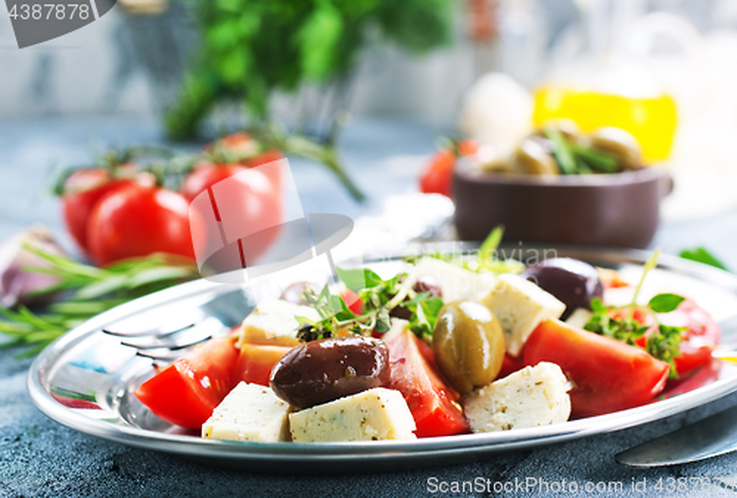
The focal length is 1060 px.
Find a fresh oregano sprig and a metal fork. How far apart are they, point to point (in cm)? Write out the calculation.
Fresh oregano sprig: pixel (637, 327), depth ≈ 36.9 cm
Metal fork: pixel (170, 338), depth ≈ 38.7 cm
Difference across the image ≈ 16.6 cm
Depth difference = 38.7 - 36.9 = 1.8 cm
Straight-line distance = √(difference across the image² + depth difference²) = √(16.6² + 1.8²) = 16.7 cm
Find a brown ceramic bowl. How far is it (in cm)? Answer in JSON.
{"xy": [562, 207], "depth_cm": 52.9}
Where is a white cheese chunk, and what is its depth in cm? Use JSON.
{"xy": [355, 419], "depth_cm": 31.1}
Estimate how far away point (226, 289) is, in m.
0.420
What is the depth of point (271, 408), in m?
0.326
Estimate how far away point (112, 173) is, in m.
0.629
